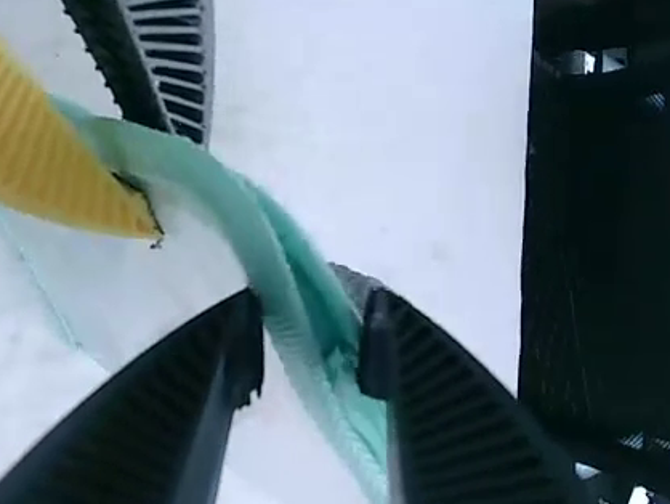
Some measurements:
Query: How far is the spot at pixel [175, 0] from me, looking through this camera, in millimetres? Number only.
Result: 143
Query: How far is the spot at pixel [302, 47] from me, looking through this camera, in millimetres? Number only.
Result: 378
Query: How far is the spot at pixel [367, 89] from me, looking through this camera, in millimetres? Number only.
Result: 410
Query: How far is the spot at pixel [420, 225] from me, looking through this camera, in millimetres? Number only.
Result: 443
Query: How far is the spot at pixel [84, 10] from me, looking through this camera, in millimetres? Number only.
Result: 146
